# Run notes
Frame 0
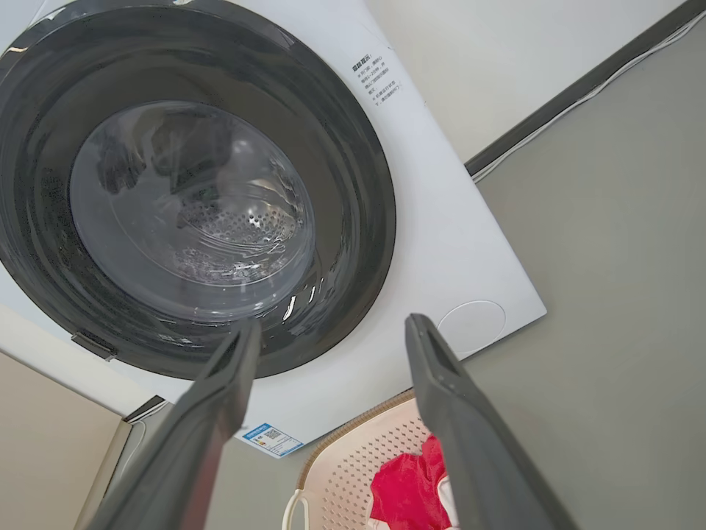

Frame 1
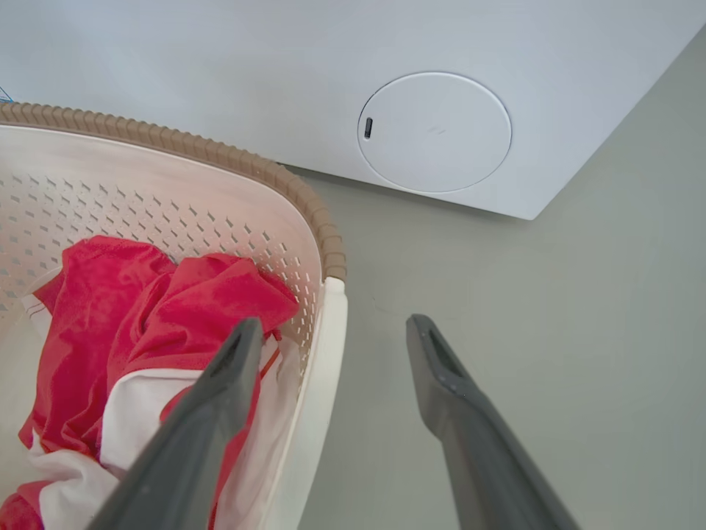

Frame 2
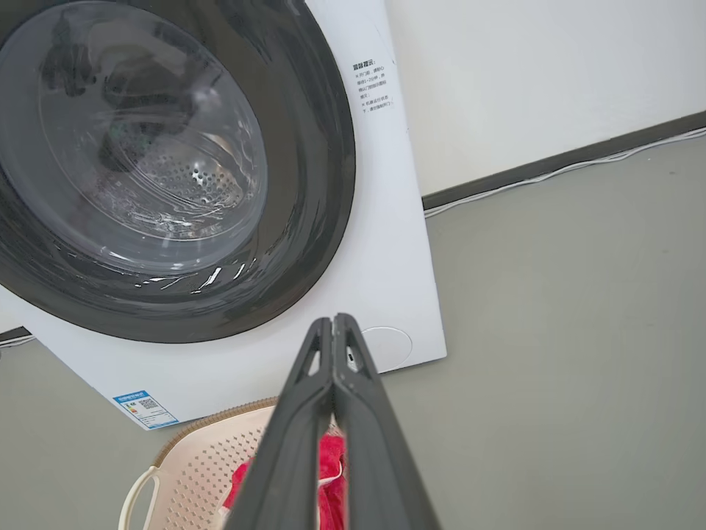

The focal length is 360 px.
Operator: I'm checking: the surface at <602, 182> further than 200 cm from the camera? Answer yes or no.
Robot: no
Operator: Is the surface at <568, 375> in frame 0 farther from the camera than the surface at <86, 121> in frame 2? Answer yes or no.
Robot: yes
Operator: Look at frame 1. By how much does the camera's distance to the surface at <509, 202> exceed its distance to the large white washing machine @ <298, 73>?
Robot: about 6.6 cm
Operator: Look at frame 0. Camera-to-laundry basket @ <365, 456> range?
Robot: about 56.1 cm
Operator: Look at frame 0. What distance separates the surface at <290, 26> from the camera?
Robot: about 33.1 cm
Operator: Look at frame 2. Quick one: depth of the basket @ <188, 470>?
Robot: about 50.0 cm
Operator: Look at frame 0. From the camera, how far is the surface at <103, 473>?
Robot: about 128.0 cm
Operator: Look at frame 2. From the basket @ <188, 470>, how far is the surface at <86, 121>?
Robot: about 47.6 cm
